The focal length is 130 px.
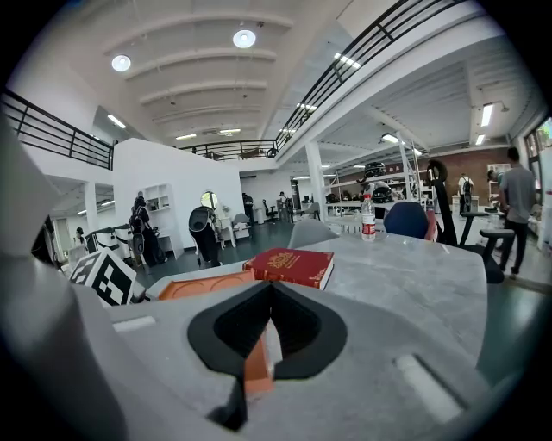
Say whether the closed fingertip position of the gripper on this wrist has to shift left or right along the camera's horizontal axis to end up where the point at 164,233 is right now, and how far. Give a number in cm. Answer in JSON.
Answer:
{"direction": "left", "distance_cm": 262.4}

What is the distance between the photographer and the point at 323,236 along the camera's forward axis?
3.194ft

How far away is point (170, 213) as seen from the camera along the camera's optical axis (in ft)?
9.267

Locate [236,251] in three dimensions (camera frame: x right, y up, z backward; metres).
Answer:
(-0.850, -0.745, -2.826)

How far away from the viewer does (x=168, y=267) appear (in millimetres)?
2139

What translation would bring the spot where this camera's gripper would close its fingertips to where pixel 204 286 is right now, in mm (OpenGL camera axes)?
(-168, -119, -176)

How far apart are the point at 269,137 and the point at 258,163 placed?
410.2 centimetres

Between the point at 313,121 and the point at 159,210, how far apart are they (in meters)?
4.289

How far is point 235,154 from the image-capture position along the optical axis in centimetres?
478.1

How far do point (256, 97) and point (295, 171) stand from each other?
13.094 feet

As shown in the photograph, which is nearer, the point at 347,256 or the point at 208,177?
the point at 347,256

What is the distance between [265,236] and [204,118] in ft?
21.932

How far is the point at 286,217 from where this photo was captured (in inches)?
209.85

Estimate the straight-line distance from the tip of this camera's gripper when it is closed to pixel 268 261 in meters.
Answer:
0.347

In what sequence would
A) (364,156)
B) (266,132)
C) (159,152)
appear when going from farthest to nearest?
(266,132)
(159,152)
(364,156)

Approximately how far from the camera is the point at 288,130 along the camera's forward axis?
13.086ft

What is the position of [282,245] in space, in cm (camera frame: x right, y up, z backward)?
(17.8, -60.4, -287.0)

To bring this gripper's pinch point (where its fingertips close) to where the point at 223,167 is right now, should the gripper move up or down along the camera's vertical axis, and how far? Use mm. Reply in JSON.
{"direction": "up", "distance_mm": 1430}

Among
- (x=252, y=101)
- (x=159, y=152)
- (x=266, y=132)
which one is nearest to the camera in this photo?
(x=159, y=152)

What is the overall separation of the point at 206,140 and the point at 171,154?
4896 millimetres

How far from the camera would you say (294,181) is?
5.355m

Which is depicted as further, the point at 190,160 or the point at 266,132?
the point at 266,132

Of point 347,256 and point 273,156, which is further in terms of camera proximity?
point 273,156

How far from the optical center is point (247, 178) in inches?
197.68

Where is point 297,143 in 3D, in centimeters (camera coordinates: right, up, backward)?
(65.9, 209.9, -333.5)

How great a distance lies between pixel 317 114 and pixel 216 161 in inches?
107.61

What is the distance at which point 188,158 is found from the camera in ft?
9.596
